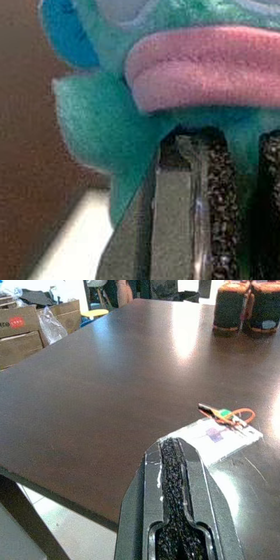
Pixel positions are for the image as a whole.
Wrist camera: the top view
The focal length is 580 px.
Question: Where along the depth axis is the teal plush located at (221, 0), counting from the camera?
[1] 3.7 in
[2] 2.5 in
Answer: 1

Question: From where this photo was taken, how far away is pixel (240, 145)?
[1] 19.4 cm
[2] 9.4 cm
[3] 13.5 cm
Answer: 2

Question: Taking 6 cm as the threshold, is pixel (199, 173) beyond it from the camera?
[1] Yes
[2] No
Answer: 1

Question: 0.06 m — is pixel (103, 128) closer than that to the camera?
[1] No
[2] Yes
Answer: 1

